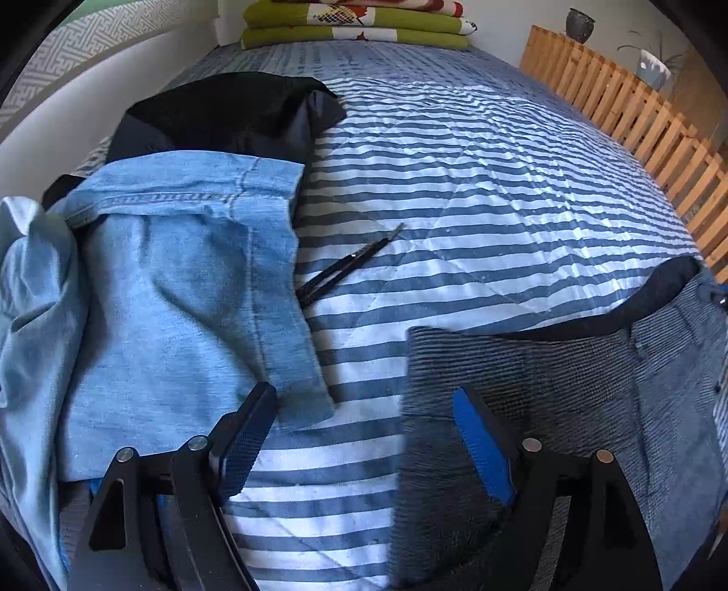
point x=264, y=369 vs point x=512, y=233 closest: Point x=264, y=369.
point-to-point distance point x=165, y=218–point x=264, y=369: 11.0 centimeters.
point x=408, y=210 observed depth: 22.5 centimeters.
point x=235, y=208 range from camera: 12.4 centimeters.
